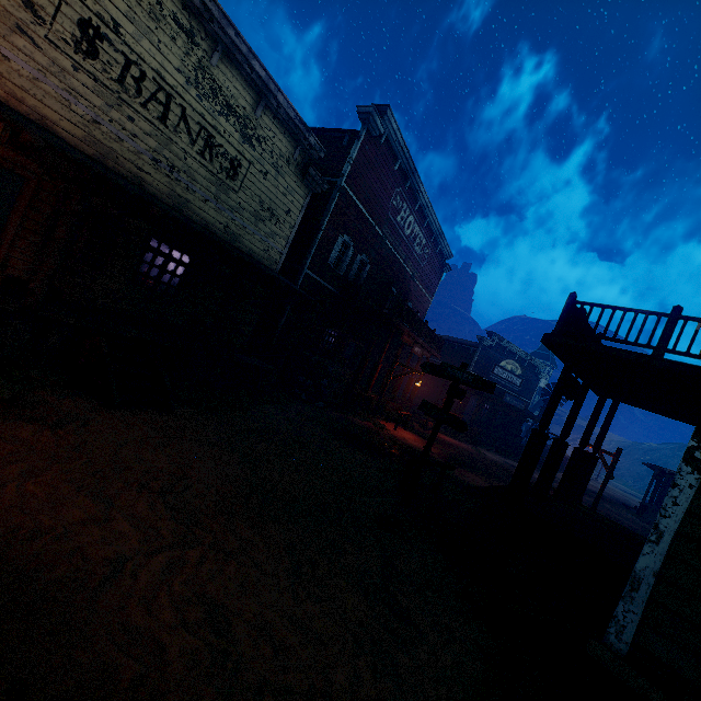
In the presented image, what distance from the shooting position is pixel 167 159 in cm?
888

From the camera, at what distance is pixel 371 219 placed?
17516mm

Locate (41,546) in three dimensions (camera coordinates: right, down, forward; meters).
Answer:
(-2.66, 1.68, 3.01)

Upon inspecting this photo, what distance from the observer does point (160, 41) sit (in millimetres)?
7934

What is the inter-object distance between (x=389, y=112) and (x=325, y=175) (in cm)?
391

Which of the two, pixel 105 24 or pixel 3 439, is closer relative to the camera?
pixel 3 439

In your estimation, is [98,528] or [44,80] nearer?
[98,528]

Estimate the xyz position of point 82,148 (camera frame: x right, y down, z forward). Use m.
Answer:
(-5.71, -4.31, 7.47)

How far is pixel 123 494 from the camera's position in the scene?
413 cm

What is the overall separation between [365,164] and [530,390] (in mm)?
28085

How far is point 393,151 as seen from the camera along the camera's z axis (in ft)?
55.9

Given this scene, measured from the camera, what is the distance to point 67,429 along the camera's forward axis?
16.3ft

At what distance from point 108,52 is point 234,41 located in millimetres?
3134

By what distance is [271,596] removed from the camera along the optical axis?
140 inches

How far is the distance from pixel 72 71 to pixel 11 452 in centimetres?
749

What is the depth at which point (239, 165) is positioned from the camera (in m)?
10.6

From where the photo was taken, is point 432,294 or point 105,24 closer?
point 105,24

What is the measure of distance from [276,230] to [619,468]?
3586 inches

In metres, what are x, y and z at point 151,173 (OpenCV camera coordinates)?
(-4.94, -4.39, 8.70)

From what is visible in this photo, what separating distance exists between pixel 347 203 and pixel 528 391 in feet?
90.8

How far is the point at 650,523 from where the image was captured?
22250 mm

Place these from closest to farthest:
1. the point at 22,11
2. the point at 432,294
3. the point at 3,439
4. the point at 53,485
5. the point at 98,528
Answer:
1. the point at 98,528
2. the point at 53,485
3. the point at 3,439
4. the point at 22,11
5. the point at 432,294

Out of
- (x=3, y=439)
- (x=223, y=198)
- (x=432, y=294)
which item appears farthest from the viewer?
(x=432, y=294)
